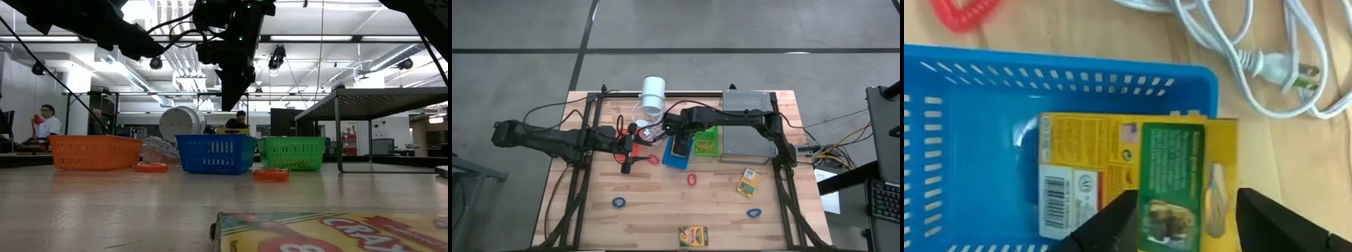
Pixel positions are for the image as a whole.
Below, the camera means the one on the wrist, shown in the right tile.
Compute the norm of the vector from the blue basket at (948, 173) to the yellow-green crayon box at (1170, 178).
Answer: 13.3 cm
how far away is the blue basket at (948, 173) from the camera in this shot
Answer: 20.9 cm
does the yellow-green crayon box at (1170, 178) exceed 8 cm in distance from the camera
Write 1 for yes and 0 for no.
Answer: 1
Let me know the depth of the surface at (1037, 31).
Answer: 21.5 cm
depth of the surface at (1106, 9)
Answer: 21.7 cm
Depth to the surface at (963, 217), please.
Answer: 21.2 cm
